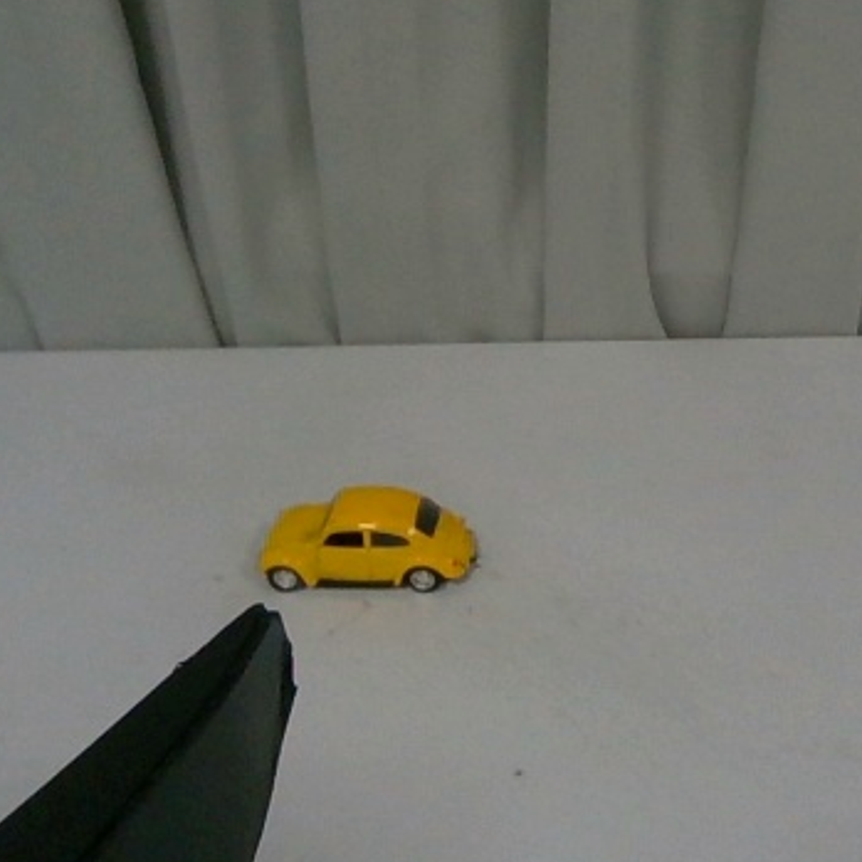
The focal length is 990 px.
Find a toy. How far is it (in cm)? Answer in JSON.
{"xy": [376, 534], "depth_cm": 45.6}
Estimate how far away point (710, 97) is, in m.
0.591
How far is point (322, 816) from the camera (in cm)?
37.9
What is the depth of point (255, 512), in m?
0.556
